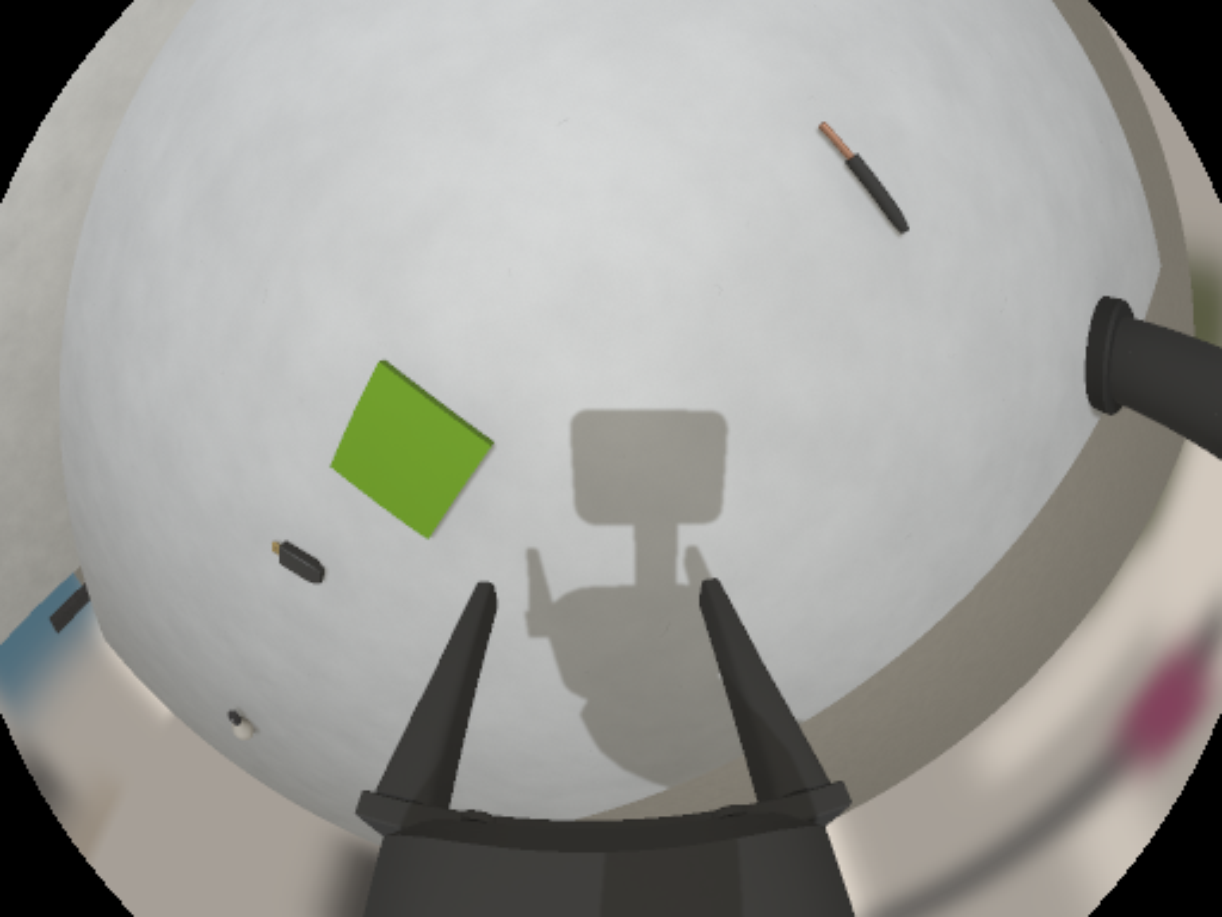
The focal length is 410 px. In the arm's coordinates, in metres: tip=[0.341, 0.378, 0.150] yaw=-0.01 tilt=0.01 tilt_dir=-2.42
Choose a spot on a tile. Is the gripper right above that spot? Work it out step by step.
Tile: pixel (409, 450)
Going straight down, the gripper lands at: (598, 500)
Error right in the image ≈ -0.075 m
Error up in the image ≈ 0.025 m
Image right, in the arm's axes = (cos(yaw), sin(yaw)) = (cos(-0.01), sin(-0.01)) = (1.000, -0.010)
Image up, in the arm's axes = (-sin(yaw), cos(yaw)) = (0.010, 1.000)
Move = error right × image right + error up × image up = -0.075 × (1.000, -0.010) + 0.025 × (0.010, 1.000) = (-0.075, 0.026) m
New position = tip + move = (0.341, 0.378) + (-0.075, 0.026) = (0.266, 0.404) m
Length of the move = √((-0.075)² + 0.026²) = 0.079 m
Lined up (within 0.02 m)? 0.079 ≥ 0.02, so no
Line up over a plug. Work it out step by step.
Plug: pixel (299, 562)
Going straight down, the gripper lands at: (598, 500)
Error right in the image ≈ -0.161 m
Error up in the image ≈ -0.036 m
Image right, in the arm's axes = (cos(yaw), sin(yaw)) = (cos(-0.01), sin(-0.01)) = (1.000, -0.010)
Image up, in the arm's axes = (-sin(yaw), cos(yaw)) = (0.010, 1.000)
Move = error right × image right + error up × image up = -0.161 × (1.000, -0.010) + (-0.036) × (0.010, 1.000) = (-0.161, -0.034) m
New position = tip + move = (0.341, 0.378) + (-0.161, -0.034) = (0.180, 0.344) m
Length of the move = √((-0.161)² + (-0.034)²) = 0.165 m
Lined up before the move (within 0.02 m)? 0.165 ≥ 0.02, so no
